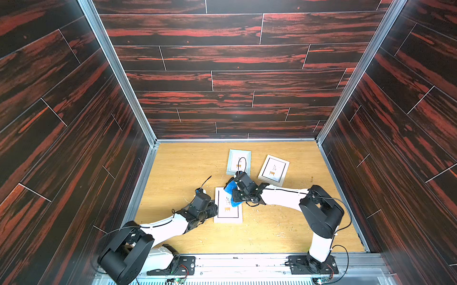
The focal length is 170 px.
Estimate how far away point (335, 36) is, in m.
0.763
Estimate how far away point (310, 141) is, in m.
1.228
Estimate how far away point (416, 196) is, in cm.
61.8
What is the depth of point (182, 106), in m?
1.035
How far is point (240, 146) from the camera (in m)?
1.202
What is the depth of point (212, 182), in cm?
101.7
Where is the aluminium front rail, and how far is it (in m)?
(220, 269), 0.751 m
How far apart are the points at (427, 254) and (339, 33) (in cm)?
90.3
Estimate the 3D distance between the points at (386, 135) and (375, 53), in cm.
39.1
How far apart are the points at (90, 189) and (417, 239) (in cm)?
124.3
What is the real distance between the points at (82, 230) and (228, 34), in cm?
98.5
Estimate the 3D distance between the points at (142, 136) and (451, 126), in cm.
137.7
